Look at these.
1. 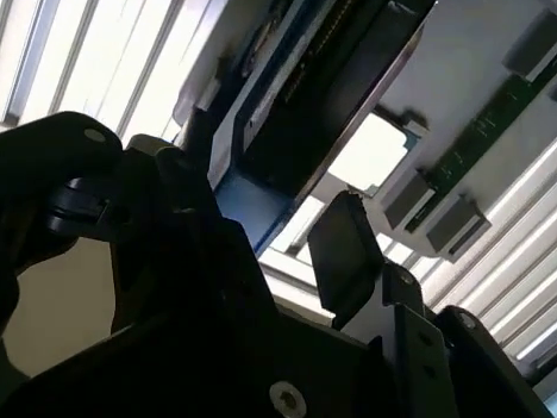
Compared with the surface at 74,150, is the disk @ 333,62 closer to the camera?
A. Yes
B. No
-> B
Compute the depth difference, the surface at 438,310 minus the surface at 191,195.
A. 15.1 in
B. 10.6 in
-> B
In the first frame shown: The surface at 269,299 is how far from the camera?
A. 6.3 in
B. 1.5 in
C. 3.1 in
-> C
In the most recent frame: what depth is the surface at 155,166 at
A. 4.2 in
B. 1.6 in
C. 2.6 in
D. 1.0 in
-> A
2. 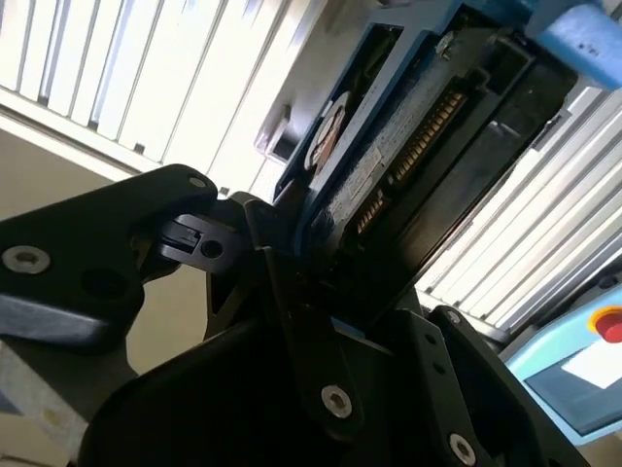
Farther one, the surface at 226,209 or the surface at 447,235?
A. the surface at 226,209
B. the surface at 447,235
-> A
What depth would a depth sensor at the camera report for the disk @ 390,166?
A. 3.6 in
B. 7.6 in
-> A
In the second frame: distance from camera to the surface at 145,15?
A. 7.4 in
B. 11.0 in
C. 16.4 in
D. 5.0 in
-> B
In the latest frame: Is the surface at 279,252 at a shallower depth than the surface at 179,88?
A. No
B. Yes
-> B
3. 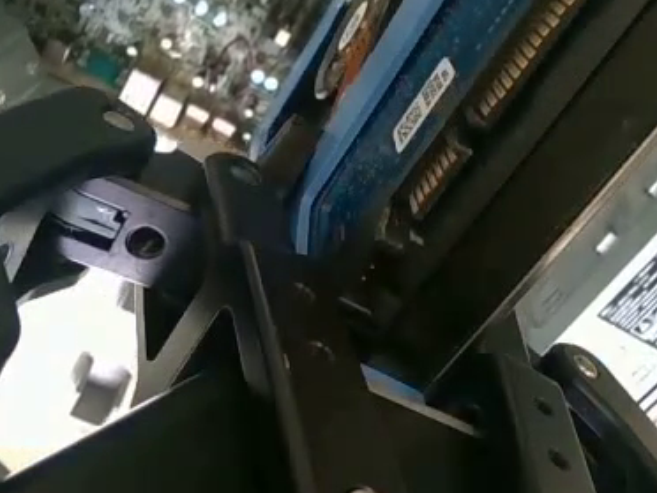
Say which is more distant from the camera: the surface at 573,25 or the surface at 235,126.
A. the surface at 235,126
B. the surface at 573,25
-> A
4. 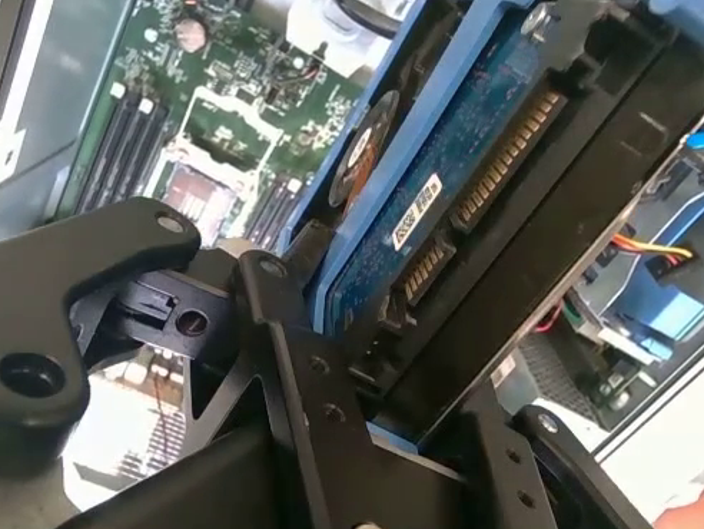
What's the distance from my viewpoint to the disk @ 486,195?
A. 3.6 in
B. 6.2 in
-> A
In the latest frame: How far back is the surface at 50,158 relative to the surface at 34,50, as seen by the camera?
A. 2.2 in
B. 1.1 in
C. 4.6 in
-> C
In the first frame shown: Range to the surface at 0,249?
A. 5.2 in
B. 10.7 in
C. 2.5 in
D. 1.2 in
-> C
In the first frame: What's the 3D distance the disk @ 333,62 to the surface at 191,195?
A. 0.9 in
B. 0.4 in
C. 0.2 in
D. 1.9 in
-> D
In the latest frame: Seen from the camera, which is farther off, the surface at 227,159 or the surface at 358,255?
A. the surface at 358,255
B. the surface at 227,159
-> B
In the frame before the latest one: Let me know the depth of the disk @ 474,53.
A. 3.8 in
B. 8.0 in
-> A
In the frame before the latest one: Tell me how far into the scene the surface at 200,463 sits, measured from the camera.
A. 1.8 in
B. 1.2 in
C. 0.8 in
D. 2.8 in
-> D
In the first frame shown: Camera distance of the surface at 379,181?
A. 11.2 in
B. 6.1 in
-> A
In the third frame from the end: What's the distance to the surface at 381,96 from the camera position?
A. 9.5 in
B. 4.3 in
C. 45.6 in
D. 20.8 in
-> B
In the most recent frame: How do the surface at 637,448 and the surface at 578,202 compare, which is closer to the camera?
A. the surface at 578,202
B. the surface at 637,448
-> A
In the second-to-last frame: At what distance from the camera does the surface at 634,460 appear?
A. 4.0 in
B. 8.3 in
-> A
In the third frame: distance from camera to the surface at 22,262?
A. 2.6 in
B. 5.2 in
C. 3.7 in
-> C
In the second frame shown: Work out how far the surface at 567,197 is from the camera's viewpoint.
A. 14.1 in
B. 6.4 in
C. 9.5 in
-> A
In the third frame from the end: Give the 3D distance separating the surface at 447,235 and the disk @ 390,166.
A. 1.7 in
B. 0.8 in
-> B
